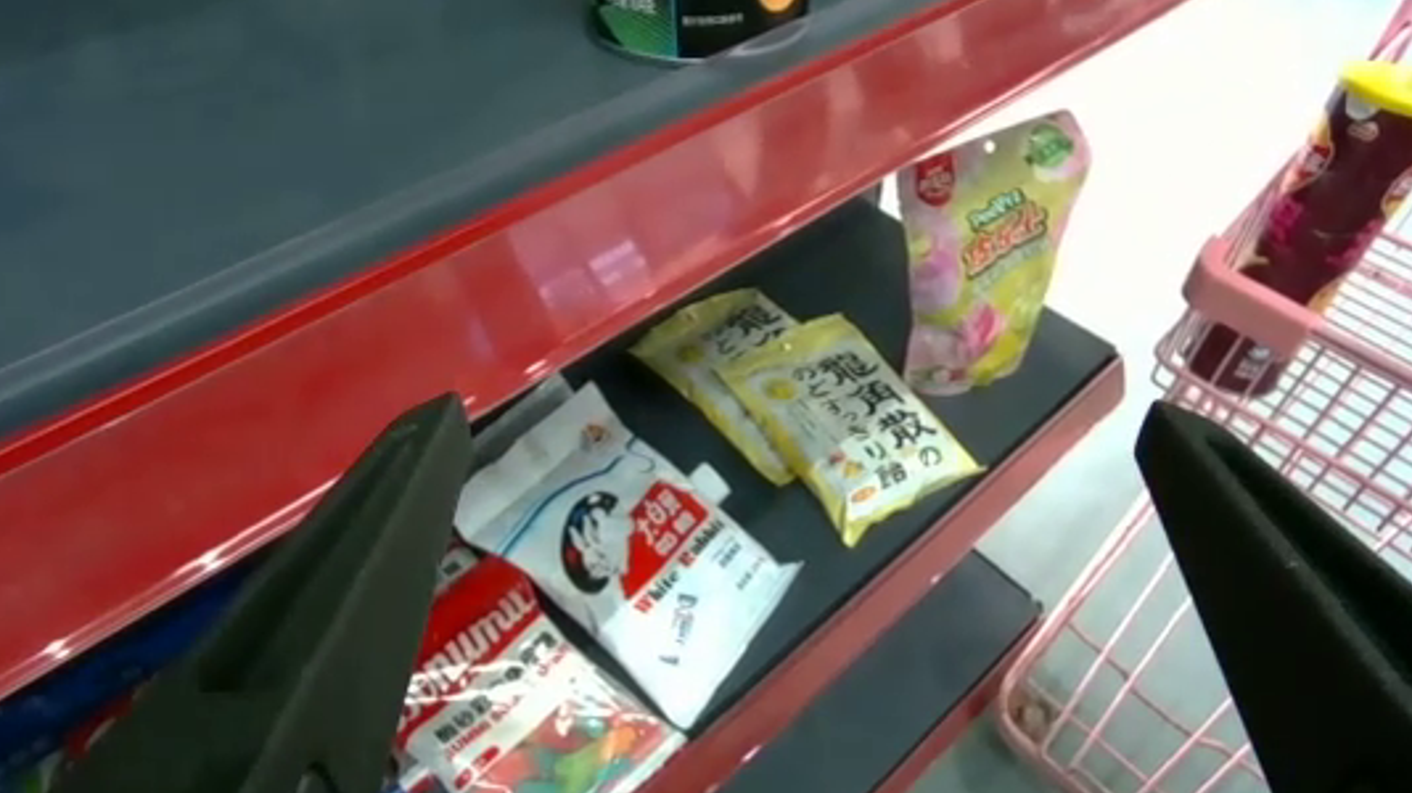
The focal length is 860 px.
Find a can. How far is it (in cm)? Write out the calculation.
Pixel: (667, 17)
Opposite edges: (590, 19), (799, 19)
Span in pixels = 799 - 590 = 209 px
Real span ≈ 5.8 cm
Distance = focal length · real span / span in pixels = 860 · 5.8 / 209 = 23.9 cm
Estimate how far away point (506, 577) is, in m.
0.552
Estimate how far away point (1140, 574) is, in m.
1.097
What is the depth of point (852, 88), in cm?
25.0
